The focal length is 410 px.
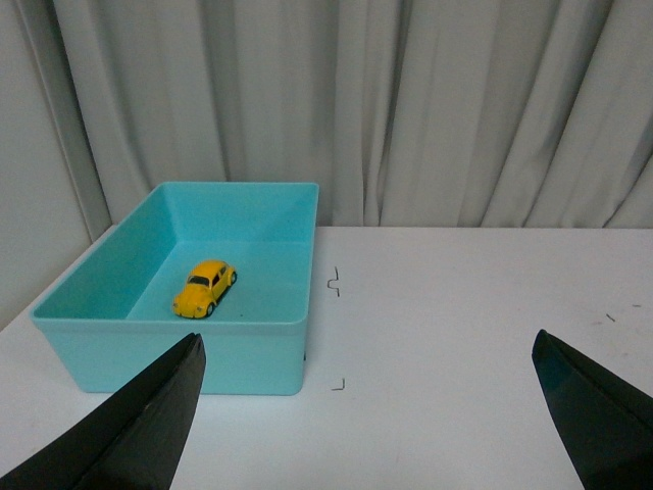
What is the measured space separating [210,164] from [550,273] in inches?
20.87

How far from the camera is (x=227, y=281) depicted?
0.520 meters

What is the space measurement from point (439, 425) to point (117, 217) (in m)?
0.548

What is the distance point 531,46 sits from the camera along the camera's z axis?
0.525m

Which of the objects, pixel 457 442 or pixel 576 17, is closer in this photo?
pixel 457 442

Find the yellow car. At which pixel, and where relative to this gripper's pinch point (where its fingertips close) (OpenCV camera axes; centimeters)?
(205, 289), offset (-14.8, 2.3, 36.9)

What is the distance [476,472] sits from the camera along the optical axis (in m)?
0.337

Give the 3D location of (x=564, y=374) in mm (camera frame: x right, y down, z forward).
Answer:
(52, 27, 88)

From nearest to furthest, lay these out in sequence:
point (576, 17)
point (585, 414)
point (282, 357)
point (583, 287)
point (585, 414), point (282, 357), point (576, 17), point (583, 287)

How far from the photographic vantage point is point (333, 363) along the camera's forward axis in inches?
17.10

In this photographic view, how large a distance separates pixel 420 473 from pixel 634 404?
1.001ft

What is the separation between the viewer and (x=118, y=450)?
0.066m

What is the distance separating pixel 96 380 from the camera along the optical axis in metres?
0.380

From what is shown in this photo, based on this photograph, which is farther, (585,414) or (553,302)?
(553,302)

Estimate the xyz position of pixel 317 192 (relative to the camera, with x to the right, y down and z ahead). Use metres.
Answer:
(-0.012, -0.082, 0.572)

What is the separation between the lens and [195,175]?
1.960 feet

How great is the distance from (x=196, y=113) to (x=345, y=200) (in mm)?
237

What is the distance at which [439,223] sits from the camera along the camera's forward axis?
2.080 ft

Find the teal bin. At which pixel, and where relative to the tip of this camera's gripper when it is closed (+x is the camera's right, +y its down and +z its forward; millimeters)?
[250, 359], offset (-75, 74, 256)
